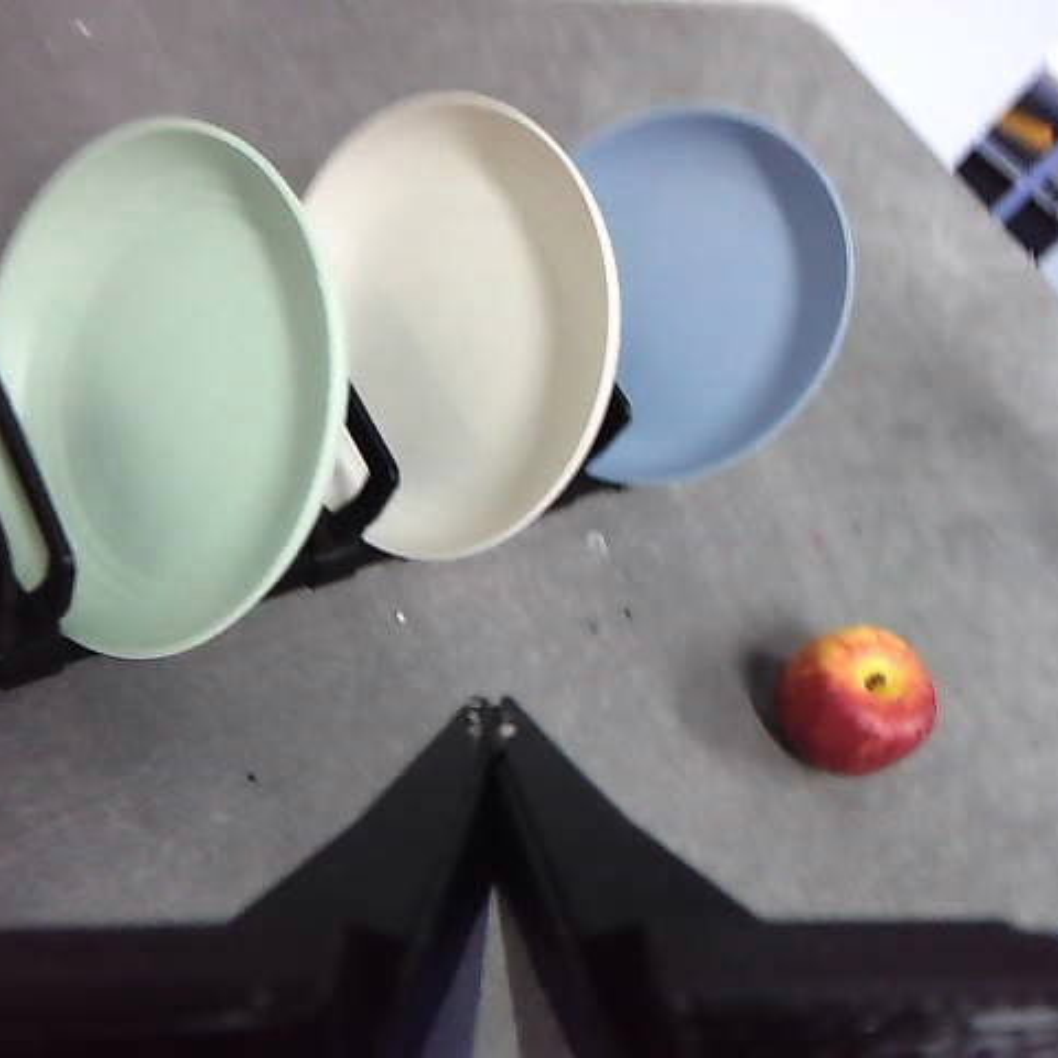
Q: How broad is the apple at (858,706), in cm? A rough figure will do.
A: 8 cm.
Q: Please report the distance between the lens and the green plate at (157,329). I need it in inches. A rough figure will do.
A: 16 in.
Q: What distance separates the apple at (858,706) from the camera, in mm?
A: 485 mm.
